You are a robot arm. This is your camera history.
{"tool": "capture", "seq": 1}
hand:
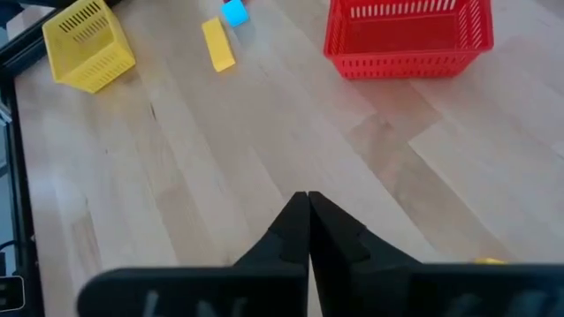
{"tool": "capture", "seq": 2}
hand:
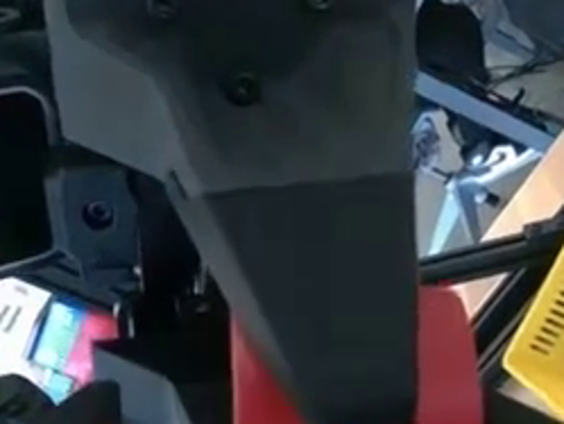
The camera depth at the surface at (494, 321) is 62.6 centimeters.
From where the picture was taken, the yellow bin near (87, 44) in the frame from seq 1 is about 49.5 centimeters away.
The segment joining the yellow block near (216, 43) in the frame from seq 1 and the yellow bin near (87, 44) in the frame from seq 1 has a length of 26.7 centimeters.
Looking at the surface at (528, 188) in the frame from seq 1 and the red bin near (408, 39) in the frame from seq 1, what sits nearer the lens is the surface at (528, 188) in the frame from seq 1.
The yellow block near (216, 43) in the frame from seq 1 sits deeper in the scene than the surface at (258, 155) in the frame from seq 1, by 6.6 centimeters.
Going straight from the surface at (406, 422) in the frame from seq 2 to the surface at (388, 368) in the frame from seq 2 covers 0.7 centimeters.
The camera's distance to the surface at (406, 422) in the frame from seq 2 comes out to 8.5 centimeters.
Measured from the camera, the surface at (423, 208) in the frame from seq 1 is 26.4 centimeters away.
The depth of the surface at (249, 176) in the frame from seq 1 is 33.2 centimeters.
